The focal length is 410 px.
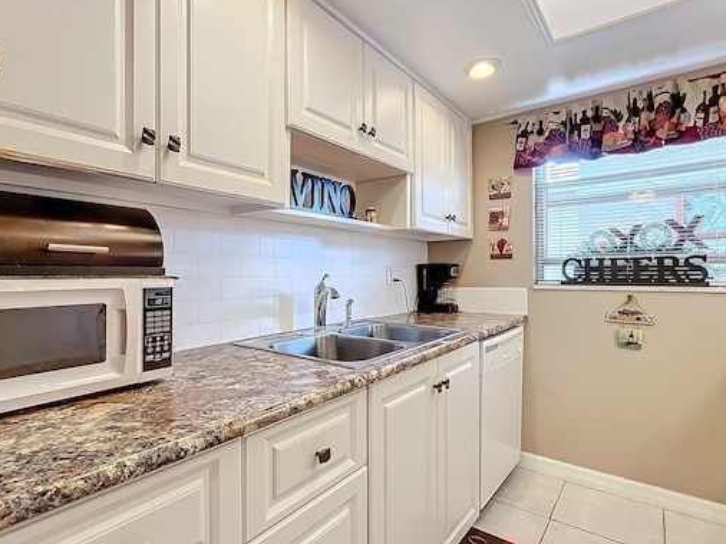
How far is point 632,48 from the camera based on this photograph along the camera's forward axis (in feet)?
6.50

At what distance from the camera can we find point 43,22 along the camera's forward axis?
2.75ft

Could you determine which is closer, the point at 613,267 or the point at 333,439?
the point at 333,439

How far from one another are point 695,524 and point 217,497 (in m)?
2.45

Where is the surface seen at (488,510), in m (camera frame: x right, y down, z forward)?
(0.64, 1.22, 2.11)

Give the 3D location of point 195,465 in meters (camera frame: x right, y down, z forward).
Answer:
(-0.30, 0.35, 0.71)

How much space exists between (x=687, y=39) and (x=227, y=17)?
1.95m

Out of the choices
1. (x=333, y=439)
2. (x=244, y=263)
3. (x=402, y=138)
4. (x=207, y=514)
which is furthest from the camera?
(x=402, y=138)

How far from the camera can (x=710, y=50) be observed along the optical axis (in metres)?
2.05

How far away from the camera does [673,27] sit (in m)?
1.85

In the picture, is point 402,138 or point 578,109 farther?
point 578,109

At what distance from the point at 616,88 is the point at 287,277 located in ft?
6.71

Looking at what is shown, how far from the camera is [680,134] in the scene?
7.21ft

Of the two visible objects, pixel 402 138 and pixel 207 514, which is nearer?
pixel 207 514

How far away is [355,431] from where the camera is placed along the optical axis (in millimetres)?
1126

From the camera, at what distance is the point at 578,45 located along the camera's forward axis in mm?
1937

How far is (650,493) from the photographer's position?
2257 millimetres

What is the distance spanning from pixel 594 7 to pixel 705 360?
173cm

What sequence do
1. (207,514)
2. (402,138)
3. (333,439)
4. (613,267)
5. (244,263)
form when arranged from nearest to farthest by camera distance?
(207,514)
(333,439)
(244,263)
(402,138)
(613,267)

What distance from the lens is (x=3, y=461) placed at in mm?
570

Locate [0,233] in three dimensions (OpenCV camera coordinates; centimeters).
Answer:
(-70, -7, 76)

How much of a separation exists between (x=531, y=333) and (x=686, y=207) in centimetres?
101

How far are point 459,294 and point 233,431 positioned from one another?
7.55 feet
